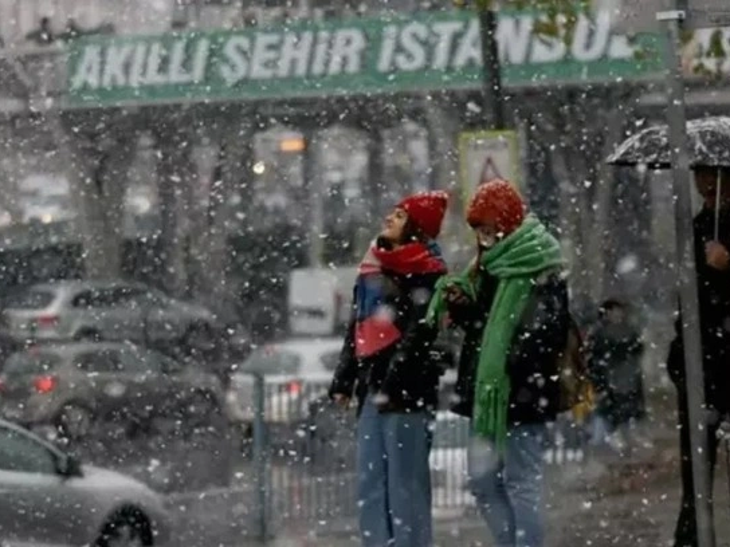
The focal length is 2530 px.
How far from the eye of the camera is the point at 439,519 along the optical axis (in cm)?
1657

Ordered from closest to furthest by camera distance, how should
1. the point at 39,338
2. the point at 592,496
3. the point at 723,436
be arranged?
the point at 723,436
the point at 592,496
the point at 39,338

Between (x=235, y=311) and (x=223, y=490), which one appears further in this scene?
(x=235, y=311)

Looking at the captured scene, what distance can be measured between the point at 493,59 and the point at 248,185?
23749 mm

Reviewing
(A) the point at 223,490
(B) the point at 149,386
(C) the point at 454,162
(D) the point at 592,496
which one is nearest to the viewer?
(D) the point at 592,496

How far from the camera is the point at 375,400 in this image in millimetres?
10823

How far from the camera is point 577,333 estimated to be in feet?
33.4

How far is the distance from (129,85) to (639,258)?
39.5ft

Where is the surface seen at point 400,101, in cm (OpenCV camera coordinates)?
(53, -258, 3789)

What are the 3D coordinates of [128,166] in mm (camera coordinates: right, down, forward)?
(-3977, -1792, 42407)

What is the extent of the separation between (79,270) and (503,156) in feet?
90.8

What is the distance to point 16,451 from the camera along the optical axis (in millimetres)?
15560

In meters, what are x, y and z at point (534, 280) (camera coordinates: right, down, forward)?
(0.67, 0.03, 10.02)

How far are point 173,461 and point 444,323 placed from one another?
13736 millimetres

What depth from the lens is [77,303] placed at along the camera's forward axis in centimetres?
3475

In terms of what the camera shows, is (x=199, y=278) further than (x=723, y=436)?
Yes

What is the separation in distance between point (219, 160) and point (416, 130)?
329 centimetres

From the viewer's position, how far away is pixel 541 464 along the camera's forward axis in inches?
400

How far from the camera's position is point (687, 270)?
9.44 meters

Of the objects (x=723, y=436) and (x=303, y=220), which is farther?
(x=303, y=220)

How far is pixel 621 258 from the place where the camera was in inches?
1780

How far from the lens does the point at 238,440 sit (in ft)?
83.5

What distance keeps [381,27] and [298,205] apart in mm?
10876
